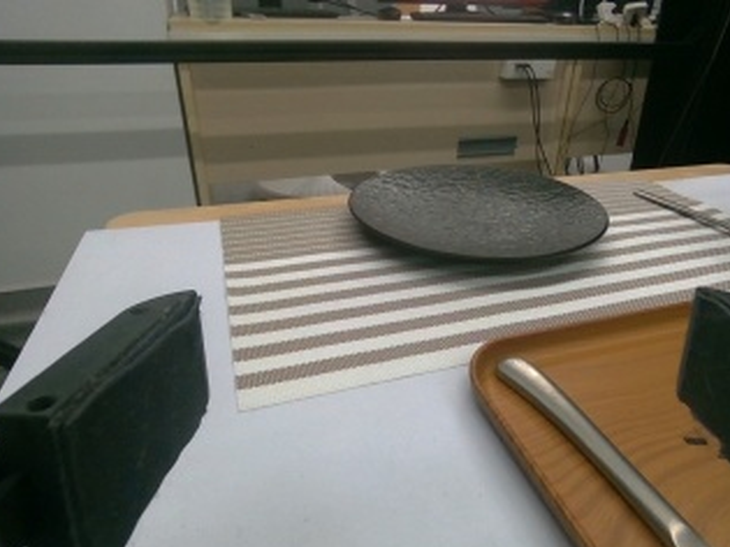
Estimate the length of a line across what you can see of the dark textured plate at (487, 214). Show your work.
True span ≈ 20.0 cm
Opposite edges: (350, 204), (607, 220)
Apparent span = √((607 - 350)² + (220 - 204)²) = 257 px
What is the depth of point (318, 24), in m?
1.32
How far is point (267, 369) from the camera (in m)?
0.26
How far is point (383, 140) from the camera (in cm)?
152.0
